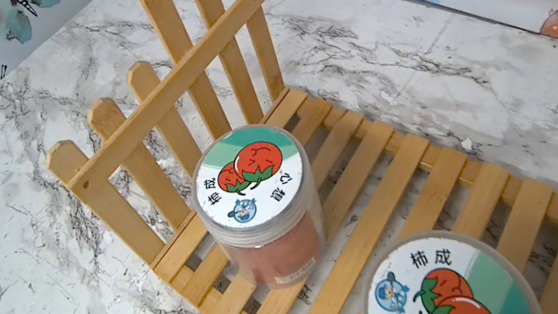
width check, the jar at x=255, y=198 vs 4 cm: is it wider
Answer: yes
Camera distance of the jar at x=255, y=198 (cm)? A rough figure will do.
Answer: 30 cm
